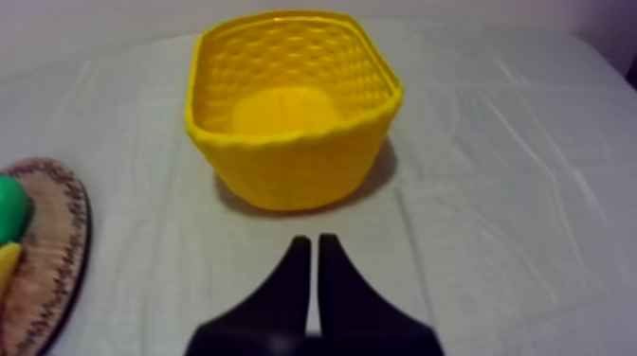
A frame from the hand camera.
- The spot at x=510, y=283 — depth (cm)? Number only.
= 28.9
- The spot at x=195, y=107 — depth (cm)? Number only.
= 29.2
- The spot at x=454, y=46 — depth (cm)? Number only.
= 55.5
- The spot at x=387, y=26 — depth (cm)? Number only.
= 59.8
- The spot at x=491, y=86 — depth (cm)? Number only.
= 48.3
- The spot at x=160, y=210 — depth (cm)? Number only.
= 34.3
